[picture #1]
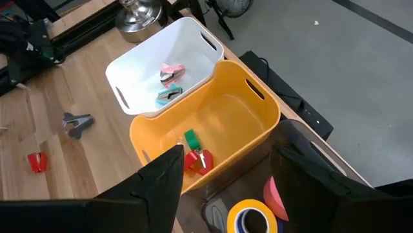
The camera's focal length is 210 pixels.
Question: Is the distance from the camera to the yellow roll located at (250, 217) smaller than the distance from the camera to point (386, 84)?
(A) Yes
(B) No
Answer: A

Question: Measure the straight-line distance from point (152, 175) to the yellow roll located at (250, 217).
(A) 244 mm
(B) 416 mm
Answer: A

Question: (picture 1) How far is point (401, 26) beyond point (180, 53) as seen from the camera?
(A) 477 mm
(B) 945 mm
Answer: B

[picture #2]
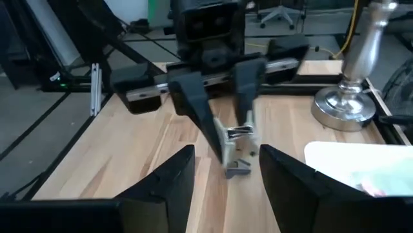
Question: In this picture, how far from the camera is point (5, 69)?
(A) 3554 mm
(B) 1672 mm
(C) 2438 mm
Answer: C

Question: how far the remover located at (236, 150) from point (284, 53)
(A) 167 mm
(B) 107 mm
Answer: B

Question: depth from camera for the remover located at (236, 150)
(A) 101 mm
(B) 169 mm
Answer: B

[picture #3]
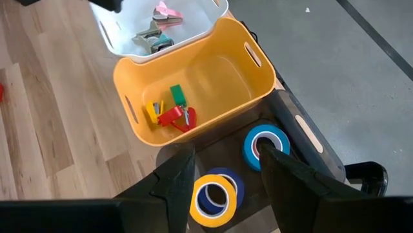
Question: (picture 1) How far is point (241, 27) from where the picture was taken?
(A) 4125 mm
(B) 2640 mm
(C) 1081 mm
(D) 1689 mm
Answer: D

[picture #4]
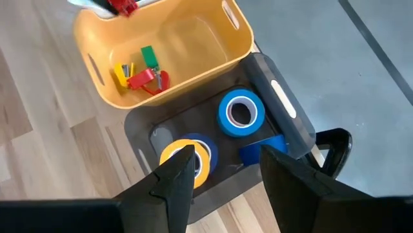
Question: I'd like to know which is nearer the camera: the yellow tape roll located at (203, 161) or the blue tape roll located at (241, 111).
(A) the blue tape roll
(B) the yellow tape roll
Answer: B

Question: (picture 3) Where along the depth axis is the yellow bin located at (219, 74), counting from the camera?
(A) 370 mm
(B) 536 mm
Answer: A

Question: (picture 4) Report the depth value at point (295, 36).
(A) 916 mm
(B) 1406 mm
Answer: B

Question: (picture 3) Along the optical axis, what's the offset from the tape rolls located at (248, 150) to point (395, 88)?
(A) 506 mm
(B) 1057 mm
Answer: B

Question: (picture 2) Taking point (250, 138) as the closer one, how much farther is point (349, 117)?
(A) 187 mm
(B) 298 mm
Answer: B

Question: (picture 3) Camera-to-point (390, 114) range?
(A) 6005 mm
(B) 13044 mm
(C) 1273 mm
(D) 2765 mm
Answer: C

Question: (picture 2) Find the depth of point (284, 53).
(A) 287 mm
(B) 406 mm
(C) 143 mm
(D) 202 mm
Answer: D

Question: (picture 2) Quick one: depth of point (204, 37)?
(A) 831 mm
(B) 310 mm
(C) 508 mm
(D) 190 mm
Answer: D

